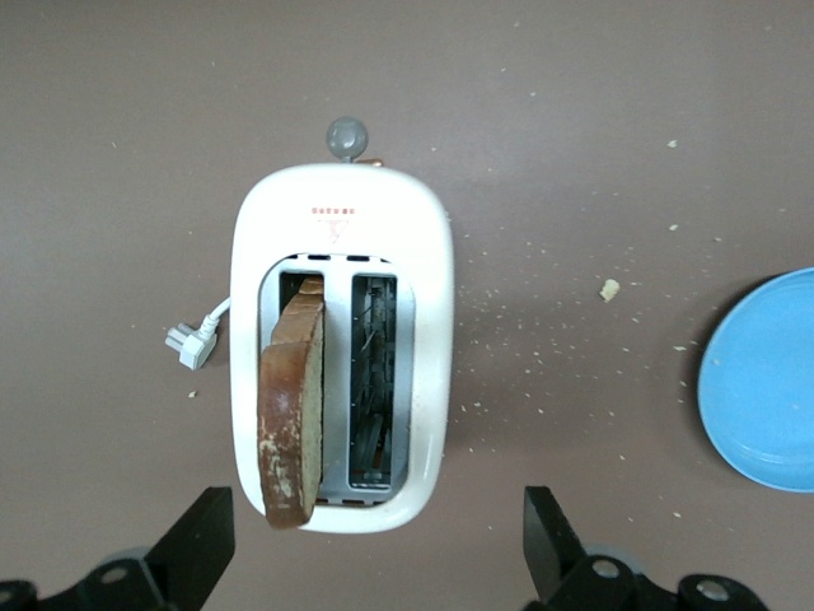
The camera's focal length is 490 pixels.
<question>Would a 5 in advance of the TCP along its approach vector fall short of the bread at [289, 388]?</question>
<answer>no</answer>
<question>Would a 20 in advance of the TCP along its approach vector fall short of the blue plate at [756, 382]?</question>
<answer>no</answer>
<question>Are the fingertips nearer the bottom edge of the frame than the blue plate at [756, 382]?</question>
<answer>Yes.</answer>
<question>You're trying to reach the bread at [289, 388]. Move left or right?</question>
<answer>My answer: left.</answer>
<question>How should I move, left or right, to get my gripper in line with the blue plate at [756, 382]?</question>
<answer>The blue plate at [756, 382]? right.</answer>
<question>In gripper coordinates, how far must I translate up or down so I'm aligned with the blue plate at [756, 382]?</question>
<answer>Move 1.0 in down.</answer>
